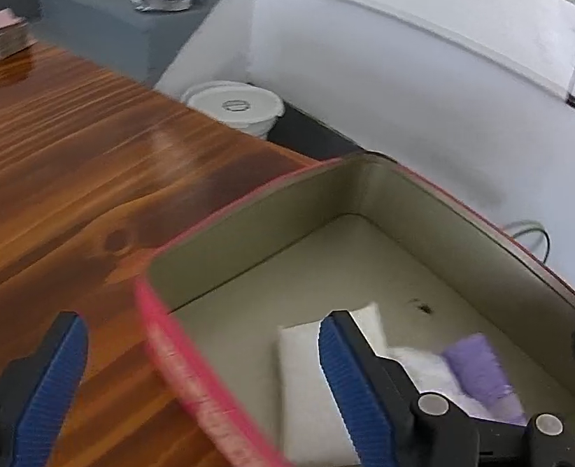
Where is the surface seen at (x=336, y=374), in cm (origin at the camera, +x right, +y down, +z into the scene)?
(1.3, 3.5, 10.5)

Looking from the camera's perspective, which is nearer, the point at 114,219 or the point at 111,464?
the point at 111,464

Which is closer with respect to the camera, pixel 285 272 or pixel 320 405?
pixel 320 405

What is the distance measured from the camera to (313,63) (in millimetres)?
1308

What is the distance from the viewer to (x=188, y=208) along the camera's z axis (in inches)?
11.70

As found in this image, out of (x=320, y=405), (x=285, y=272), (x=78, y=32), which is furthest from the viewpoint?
(x=78, y=32)

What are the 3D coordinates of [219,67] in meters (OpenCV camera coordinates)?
(-0.222, -0.574, 1.399)

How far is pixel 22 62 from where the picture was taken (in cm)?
44.0

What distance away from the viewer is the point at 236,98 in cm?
132.8

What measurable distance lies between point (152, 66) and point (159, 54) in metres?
0.04

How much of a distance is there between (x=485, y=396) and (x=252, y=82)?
1.49 meters

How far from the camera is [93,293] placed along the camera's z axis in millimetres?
233

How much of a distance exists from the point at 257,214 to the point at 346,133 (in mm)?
1189

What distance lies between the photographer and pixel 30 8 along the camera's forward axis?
1484mm

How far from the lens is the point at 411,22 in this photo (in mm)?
1014

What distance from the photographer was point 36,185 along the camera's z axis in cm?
28.8

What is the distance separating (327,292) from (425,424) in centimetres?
18.4

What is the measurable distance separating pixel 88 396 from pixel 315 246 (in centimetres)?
16.7

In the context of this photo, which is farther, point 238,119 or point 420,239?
point 238,119

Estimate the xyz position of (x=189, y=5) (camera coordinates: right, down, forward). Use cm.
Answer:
(-27.3, -69.6, 115.6)

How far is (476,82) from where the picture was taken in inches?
39.03

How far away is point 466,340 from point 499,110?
3.181 feet

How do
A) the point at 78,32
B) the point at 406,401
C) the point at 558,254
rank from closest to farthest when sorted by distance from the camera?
the point at 406,401 → the point at 558,254 → the point at 78,32
